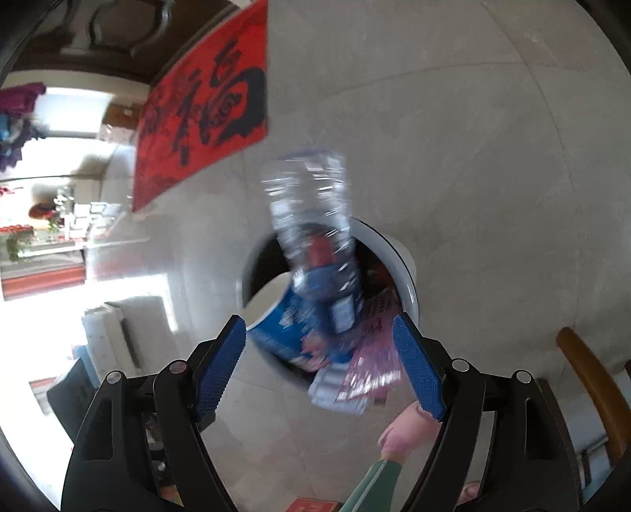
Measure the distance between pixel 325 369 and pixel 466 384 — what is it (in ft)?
0.778

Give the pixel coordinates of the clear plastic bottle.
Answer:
[311, 220]

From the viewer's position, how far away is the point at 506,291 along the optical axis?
369 mm

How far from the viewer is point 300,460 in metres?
0.696

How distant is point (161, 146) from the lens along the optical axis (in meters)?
0.884

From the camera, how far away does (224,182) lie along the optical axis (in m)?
0.675

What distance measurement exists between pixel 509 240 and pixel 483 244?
5.8 cm

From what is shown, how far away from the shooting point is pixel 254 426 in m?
0.782

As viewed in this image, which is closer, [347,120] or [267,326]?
[267,326]

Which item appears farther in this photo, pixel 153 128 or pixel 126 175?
pixel 126 175

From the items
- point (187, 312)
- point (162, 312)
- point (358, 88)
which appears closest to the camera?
point (358, 88)

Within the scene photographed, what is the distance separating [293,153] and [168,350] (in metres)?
1.179

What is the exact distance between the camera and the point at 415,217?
1.462 feet

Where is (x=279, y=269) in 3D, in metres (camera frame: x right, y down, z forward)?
(-0.057, 0.017, 0.349)

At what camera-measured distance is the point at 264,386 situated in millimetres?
703

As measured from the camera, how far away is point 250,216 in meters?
0.637

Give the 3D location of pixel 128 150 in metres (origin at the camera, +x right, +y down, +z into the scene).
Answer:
(-1.325, -0.748, 1.168)

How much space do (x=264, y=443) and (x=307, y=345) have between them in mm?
874
